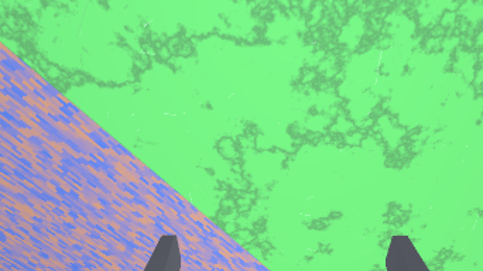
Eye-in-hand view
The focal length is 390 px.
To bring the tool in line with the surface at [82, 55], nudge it left.
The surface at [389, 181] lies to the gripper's right.
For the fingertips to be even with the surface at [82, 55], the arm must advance 19.3 cm.
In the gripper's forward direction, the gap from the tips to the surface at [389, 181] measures 19.1 cm.
